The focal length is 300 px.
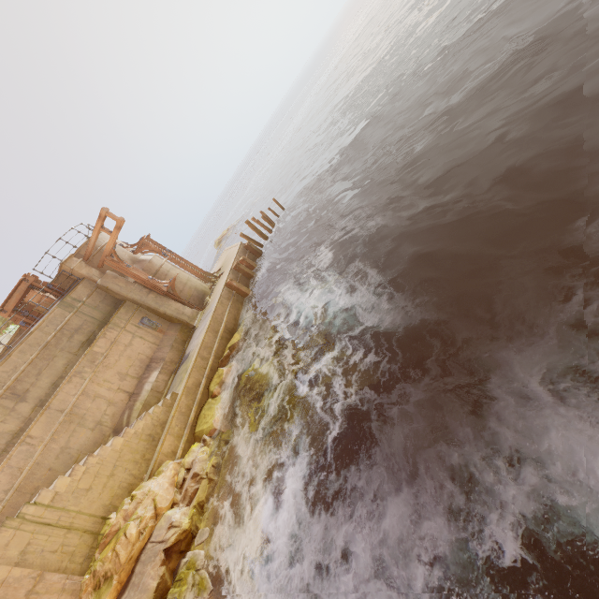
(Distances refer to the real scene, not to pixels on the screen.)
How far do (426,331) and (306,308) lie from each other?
6106 mm

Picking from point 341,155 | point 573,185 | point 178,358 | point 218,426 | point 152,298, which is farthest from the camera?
point 341,155

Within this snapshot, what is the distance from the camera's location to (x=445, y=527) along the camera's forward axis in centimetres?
436

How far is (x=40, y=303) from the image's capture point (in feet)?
46.0

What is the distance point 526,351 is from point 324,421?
4.37 m

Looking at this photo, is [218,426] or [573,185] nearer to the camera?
[573,185]

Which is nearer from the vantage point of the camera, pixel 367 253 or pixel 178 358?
pixel 367 253

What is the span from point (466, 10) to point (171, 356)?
23.8 m

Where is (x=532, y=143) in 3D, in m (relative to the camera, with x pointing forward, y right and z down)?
(7.27, 5.65, -3.78)

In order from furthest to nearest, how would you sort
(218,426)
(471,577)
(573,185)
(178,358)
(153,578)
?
(178,358) > (218,426) > (153,578) > (573,185) > (471,577)

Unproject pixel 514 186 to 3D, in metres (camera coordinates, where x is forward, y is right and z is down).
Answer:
(7.01, 5.03, -2.64)

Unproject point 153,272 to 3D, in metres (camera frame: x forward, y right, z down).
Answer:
(17.28, -8.45, -1.54)

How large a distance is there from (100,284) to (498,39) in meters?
20.1

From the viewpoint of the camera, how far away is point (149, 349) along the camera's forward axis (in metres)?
14.9

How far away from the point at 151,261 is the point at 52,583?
46.5 ft

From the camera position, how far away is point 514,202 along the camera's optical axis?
6.77m

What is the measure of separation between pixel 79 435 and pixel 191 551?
6585 mm

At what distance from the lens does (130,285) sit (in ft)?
52.3

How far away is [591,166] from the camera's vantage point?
18.8 feet

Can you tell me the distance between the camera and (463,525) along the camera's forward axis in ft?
13.7

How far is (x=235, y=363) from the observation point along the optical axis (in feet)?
45.2

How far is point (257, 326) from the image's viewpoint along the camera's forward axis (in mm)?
15859

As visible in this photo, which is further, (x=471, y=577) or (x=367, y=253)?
(x=367, y=253)
